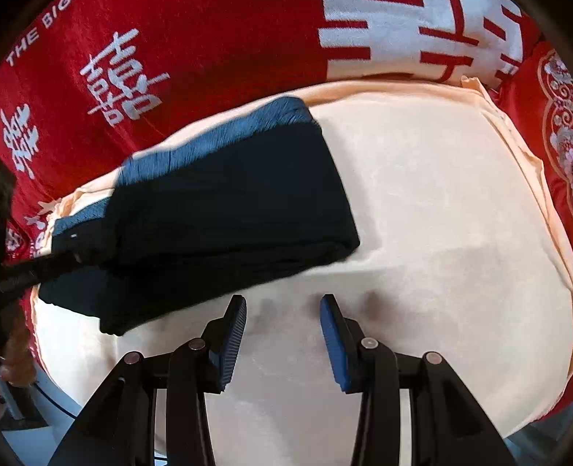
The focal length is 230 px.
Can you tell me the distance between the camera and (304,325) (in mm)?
166

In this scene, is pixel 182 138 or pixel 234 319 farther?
pixel 182 138

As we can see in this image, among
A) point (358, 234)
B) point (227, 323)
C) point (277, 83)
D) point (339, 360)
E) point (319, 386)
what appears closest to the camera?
point (339, 360)

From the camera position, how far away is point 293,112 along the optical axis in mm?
190

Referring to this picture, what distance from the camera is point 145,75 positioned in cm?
18.5

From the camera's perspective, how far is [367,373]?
64mm

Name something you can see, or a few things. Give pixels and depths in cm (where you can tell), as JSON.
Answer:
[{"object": "red blanket", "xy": [178, 61]}, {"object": "pants", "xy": [222, 215]}, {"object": "cushion", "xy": [554, 123]}, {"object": "dark bar", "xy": [36, 270]}, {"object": "cream cloth", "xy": [434, 222], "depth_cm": 16.9}]

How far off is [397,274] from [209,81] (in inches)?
11.36

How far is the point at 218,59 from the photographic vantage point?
18.8 cm

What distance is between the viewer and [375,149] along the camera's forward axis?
0.207 metres

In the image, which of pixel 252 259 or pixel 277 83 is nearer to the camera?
pixel 252 259

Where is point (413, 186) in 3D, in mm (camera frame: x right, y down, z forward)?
(119, -45, 184)

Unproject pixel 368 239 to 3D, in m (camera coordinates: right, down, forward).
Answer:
(0.068, 0.005, 0.179)

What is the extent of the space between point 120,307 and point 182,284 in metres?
0.109

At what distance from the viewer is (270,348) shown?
0.543ft

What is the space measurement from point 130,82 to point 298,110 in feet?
0.751

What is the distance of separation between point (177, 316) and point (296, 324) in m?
0.119

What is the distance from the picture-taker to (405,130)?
0.676 feet
